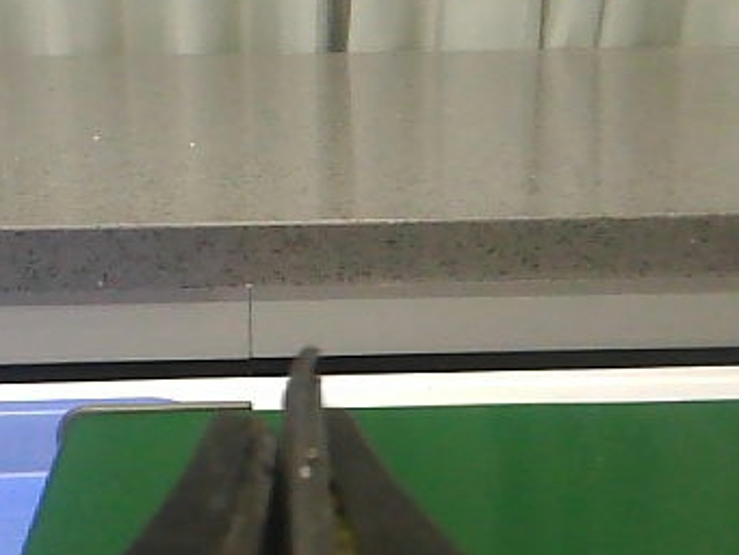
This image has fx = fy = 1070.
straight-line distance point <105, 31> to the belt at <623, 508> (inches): 34
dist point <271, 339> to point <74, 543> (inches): 11
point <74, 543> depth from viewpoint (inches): 14
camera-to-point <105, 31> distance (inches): 43
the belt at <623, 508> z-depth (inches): 15
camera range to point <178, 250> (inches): 24
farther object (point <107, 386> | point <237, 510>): point <107, 386>
